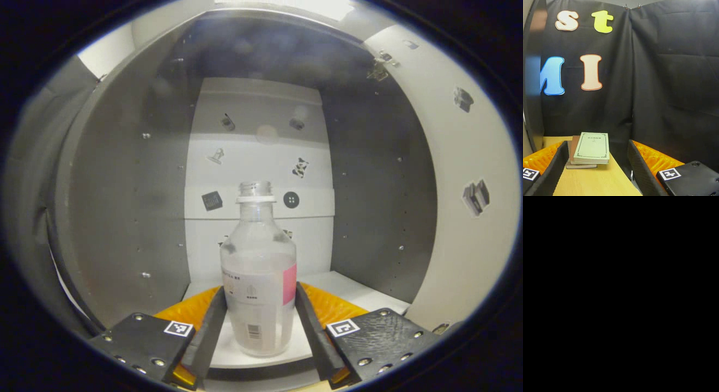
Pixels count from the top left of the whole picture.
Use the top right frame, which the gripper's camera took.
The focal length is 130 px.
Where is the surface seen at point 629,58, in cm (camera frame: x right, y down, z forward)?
(6.9, -31.6, 84.2)

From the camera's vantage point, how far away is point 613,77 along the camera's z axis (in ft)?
2.702

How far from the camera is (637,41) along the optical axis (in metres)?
0.870

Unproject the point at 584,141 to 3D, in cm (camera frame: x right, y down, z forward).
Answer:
(-17.4, 25.3, 56.7)

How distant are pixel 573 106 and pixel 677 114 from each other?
66.9 centimetres

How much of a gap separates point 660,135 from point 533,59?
86.3 centimetres

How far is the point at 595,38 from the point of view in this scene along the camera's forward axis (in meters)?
0.756

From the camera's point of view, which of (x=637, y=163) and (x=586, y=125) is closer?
(x=637, y=163)

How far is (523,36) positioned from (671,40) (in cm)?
83.0

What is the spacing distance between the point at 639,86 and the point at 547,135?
741 mm

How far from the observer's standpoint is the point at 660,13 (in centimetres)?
71.1

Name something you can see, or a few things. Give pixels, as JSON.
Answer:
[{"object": "wooden tabletop", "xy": [598, 189]}, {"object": "black cloth wall", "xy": [698, 78]}]

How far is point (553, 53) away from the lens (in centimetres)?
64.8

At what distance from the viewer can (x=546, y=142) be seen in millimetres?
588

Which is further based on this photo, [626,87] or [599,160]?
[626,87]

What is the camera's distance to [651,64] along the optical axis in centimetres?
81.8

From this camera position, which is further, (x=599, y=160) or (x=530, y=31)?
(x=599, y=160)

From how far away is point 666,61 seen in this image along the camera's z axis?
29.12 inches
